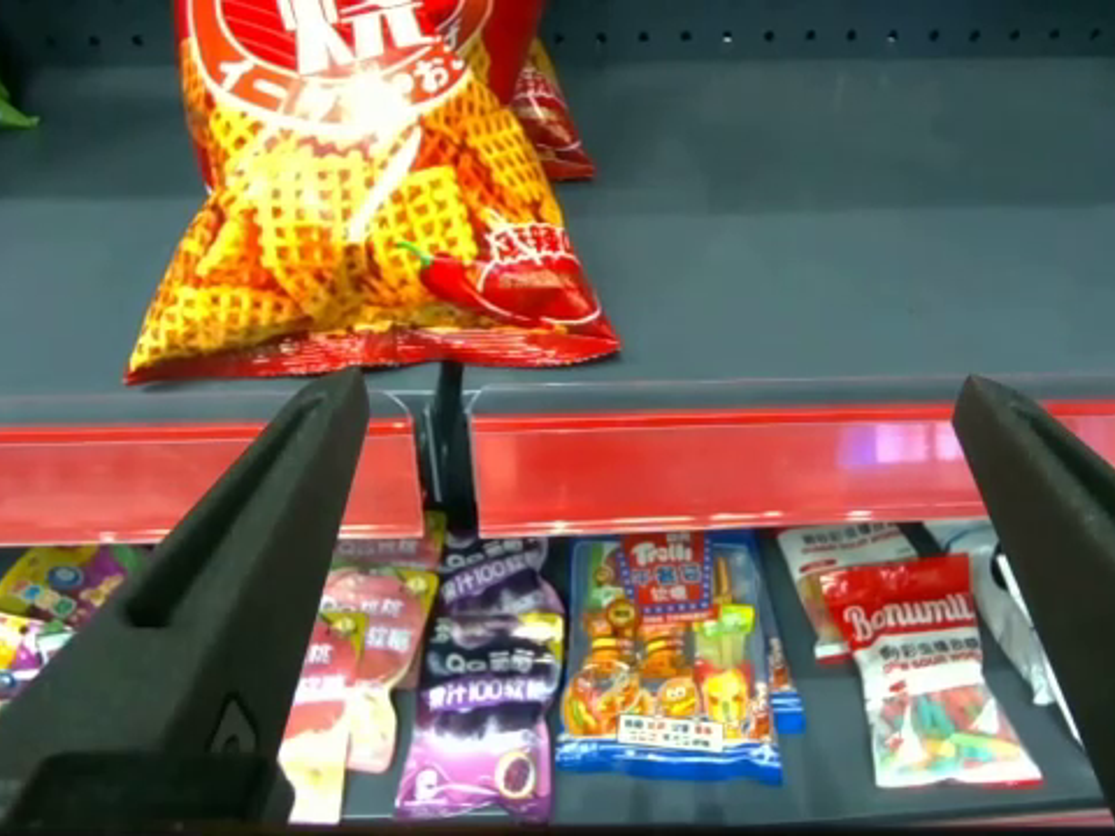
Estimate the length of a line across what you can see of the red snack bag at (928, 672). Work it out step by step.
Physical size ≈ 13.8 cm
Edges: (898, 566), (958, 778)
Apparent size = √((958 - 898)² + (778 - 566)²) = 220 px
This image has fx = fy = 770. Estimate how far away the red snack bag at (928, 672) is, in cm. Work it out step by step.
Depth = focal length · physical size / apparent size = 770 · 13.8 / 220 = 48.3 cm
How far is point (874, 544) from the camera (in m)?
0.569
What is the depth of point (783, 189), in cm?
30.1
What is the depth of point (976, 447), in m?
0.119
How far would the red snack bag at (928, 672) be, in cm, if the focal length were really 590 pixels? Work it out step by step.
Depth = focal length · physical size / apparent size = 590 · 13.8 / 220 = 37.0 cm
